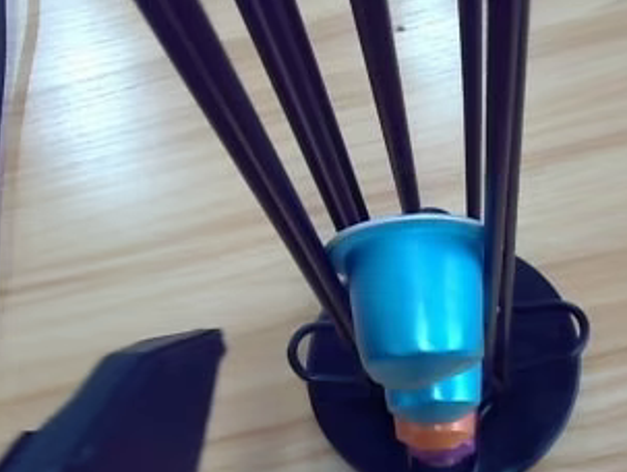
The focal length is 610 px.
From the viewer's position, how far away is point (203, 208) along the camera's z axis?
1.024ft

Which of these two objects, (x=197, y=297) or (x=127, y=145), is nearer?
(x=197, y=297)

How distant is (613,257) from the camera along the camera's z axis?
0.248 meters

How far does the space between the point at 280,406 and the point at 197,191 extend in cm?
11.7

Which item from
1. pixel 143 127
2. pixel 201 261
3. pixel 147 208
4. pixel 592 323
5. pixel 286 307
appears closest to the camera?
pixel 592 323

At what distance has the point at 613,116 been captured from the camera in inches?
11.13

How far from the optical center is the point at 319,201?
0.971 ft

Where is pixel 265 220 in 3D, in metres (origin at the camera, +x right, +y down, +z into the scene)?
(-0.021, -0.006, 0.300)

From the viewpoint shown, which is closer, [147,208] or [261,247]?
[261,247]

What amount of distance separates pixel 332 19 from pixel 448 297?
270 millimetres

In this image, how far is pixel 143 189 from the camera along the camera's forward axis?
12.83 inches

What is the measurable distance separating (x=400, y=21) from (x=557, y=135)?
106 mm

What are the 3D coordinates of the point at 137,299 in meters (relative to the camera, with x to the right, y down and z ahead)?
(-0.078, 0.030, 0.296)

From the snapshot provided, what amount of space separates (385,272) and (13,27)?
35.9cm

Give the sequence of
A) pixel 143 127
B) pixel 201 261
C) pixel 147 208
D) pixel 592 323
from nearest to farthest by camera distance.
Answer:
pixel 592 323, pixel 201 261, pixel 147 208, pixel 143 127

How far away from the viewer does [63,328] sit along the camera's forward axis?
29.8 cm

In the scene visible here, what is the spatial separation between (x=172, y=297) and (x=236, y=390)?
0.056 metres

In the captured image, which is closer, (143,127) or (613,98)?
(613,98)

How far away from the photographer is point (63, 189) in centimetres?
33.8

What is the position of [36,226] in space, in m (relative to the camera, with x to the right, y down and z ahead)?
(-0.130, -0.002, 0.330)

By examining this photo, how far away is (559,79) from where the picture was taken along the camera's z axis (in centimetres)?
30.0

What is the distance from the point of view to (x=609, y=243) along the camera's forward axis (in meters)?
0.252

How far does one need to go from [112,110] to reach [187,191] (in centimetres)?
6.8
